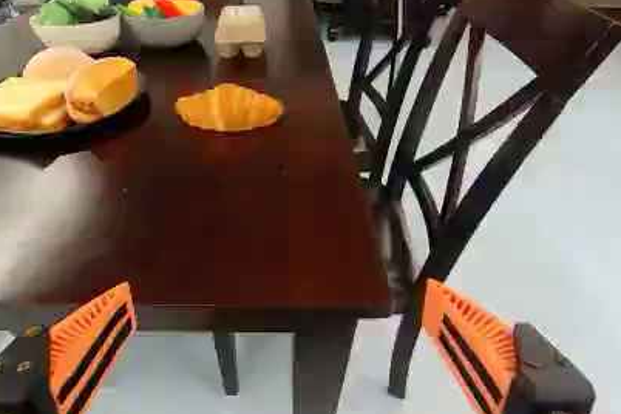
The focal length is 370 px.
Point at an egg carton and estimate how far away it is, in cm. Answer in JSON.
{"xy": [241, 30], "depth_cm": 68.7}
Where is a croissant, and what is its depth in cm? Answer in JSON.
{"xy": [230, 110], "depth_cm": 48.2}
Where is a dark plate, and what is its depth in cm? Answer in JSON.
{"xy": [104, 121], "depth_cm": 50.7}
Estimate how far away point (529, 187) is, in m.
1.54
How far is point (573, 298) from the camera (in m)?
1.11
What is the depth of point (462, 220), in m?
0.56
